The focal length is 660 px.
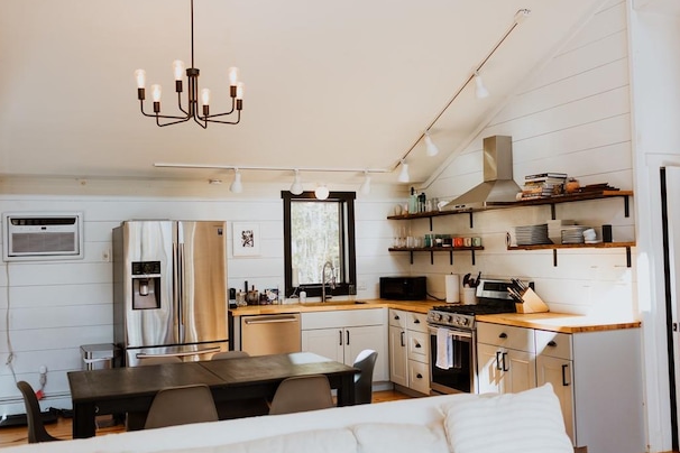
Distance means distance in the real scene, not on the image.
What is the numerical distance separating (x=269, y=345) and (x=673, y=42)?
410 centimetres

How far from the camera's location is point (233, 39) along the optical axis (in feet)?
14.7

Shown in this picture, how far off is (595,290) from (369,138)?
2.39 m

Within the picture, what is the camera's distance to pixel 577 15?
16.0 feet

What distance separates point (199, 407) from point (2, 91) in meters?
2.77

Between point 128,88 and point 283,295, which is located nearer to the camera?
point 128,88

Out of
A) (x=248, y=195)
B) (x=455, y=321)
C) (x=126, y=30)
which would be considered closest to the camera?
(x=126, y=30)

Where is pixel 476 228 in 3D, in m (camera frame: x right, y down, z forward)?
(1.30, 0.02, 6.29)

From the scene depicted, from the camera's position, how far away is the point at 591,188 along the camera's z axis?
4.58 metres

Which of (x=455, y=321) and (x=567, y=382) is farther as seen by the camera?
(x=455, y=321)

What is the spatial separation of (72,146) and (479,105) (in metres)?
3.45

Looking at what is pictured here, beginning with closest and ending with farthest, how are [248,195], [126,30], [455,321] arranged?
[126,30] < [455,321] < [248,195]

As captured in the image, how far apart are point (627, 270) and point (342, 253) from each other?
320 centimetres

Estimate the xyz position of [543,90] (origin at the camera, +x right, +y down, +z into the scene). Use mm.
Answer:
(1648, -1103, 5350)

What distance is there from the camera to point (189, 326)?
568 centimetres

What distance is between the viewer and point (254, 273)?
6.63m

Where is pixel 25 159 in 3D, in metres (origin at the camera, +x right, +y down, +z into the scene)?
(-2.61, -0.55, 5.50)

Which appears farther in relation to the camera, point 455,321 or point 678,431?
point 455,321

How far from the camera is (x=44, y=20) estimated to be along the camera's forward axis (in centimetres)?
406

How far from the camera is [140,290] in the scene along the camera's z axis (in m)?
5.59

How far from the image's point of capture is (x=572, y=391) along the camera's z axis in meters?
4.25

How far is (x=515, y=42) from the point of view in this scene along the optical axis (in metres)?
5.00

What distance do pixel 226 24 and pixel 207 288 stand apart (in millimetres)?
2388
